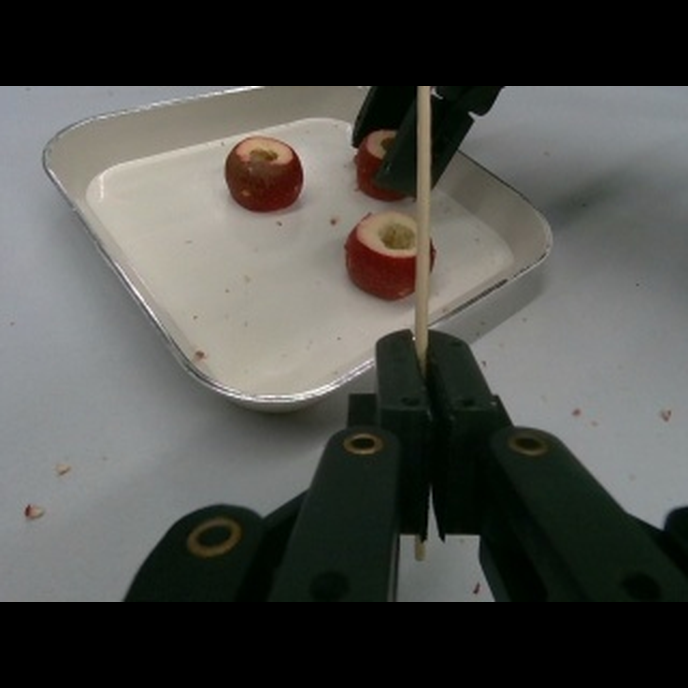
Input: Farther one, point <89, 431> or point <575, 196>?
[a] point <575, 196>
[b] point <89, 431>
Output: [a] point <575, 196>
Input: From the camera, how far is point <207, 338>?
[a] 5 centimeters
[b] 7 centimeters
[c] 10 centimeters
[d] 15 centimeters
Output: [d] 15 centimeters
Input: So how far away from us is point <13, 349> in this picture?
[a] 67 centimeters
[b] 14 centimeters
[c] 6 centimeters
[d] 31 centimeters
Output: [b] 14 centimeters
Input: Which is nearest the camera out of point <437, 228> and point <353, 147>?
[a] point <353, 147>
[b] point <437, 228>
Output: [b] point <437, 228>
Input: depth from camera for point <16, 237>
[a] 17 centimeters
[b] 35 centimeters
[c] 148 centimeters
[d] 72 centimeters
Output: [a] 17 centimeters
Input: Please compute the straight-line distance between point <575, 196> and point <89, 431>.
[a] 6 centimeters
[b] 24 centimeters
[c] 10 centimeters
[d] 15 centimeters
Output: [b] 24 centimeters
